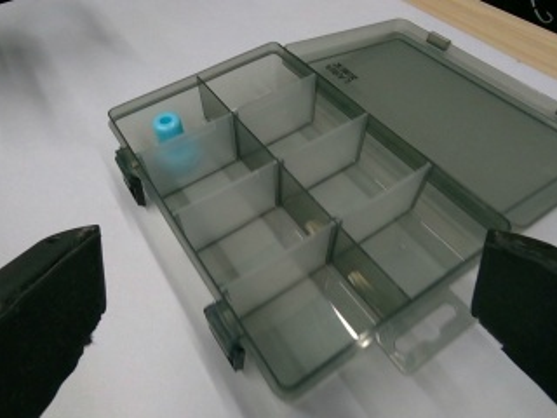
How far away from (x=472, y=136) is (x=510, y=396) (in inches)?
6.40

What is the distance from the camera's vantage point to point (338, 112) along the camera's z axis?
262 millimetres

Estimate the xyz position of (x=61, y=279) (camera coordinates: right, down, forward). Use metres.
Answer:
(-0.040, 0.013, 0.067)

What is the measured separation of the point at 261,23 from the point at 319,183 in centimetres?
20.9

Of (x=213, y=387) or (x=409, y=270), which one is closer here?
(x=213, y=387)

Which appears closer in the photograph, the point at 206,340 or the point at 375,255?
the point at 206,340

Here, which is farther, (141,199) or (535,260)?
(141,199)

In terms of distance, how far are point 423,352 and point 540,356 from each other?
8.4cm

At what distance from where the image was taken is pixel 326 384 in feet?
0.587

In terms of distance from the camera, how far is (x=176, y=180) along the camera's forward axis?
0.237m

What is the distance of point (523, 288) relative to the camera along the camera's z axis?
7.6cm

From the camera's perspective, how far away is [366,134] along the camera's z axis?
23.7 centimetres

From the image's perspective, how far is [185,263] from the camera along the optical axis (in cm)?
21.5

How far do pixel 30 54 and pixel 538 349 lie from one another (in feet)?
1.430

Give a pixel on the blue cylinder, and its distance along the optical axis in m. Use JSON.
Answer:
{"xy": [169, 131], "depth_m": 0.227}

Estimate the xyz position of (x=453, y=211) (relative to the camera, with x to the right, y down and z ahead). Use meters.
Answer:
(0.092, 0.001, 0.206)

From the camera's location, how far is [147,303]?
20.1cm

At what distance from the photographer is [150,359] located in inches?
7.24
